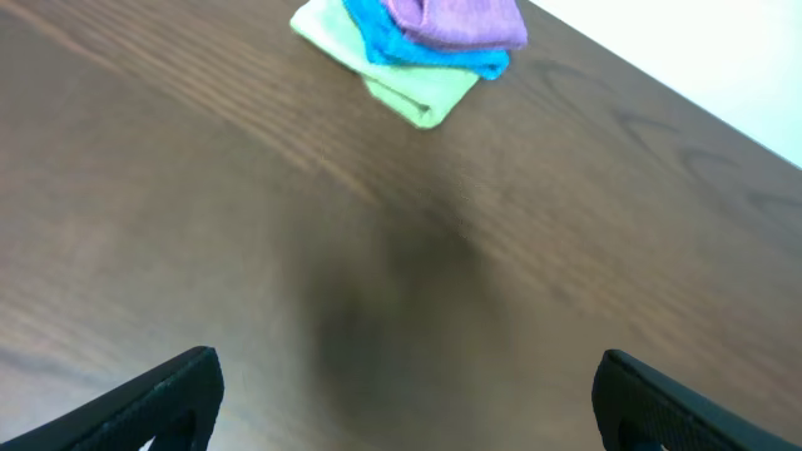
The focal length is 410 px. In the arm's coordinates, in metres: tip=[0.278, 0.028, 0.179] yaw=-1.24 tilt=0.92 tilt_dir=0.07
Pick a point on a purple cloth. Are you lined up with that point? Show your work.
Purple cloth: at (455, 25)
Spot straight below the gripper: (305, 392)
Error right in the picture ≈ 0.080 m
Error up in the picture ≈ 0.274 m
Picture right, in the arm's axes = (cos(yaw), sin(yaw)) = (cos(-1.24), sin(-1.24)) = (0.325, -0.946)
Picture up, in the arm's axes = (-sin(yaw), cos(yaw)) = (0.946, 0.325)
Move = error right * picture right + error up * picture up = 0.080 * (0.325, -0.946) + 0.274 * (0.946, 0.325) = (0.285, 0.013) m
New position = tip + move = (0.278, 0.028) + (0.285, 0.013) = (0.563, 0.041) m
Distance to move = sqrt(0.285^2 + 0.013^2) = 0.285 m
Lined up (within 0.02 m)? 0.285 >= 0.02, so no
